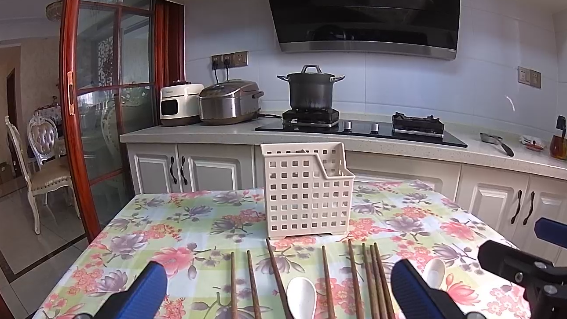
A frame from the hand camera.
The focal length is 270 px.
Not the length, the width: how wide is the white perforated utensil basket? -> 143 mm
